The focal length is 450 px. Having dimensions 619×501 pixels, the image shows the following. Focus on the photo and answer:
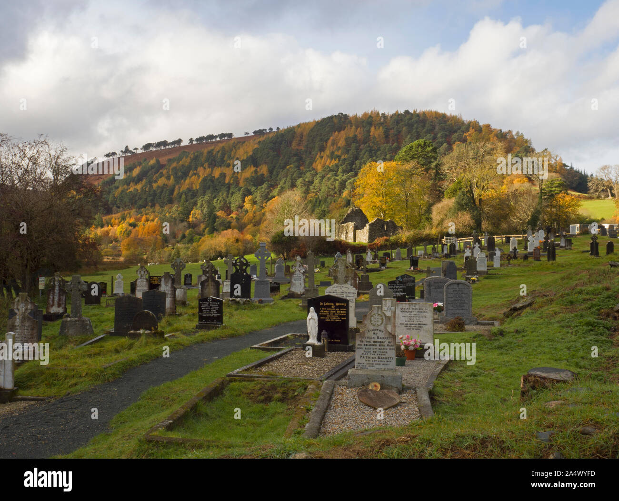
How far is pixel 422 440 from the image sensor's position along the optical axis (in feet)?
15.7

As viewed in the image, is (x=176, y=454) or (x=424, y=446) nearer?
(x=424, y=446)

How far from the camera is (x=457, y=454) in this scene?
4.46 meters

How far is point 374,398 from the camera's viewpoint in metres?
7.60

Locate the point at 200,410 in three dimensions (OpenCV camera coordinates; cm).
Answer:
(-183, 268, 762)

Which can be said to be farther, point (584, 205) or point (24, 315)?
point (584, 205)

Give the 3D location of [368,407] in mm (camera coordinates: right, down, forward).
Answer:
(969, 2567, 7426)

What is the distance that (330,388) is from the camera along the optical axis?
27.1ft

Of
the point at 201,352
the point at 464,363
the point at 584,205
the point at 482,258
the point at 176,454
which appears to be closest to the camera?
the point at 176,454

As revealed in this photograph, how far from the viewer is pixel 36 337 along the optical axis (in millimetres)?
11938

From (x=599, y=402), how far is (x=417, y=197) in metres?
54.7

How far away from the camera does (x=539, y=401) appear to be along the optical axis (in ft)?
21.2

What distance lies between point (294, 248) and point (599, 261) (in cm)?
2695

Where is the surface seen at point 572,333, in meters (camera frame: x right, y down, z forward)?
(6.24, 1.97, 10.80)

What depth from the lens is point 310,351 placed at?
11.6m

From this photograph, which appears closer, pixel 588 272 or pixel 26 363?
pixel 26 363

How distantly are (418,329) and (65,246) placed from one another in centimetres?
2306

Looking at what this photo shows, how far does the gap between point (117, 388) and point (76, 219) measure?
23424mm

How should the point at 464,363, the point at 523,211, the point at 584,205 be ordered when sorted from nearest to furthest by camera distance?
the point at 464,363
the point at 523,211
the point at 584,205

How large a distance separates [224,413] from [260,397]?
0.86m

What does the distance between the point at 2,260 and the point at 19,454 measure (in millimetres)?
20842

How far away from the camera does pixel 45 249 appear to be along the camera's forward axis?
2467 cm

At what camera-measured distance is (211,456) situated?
5.09m
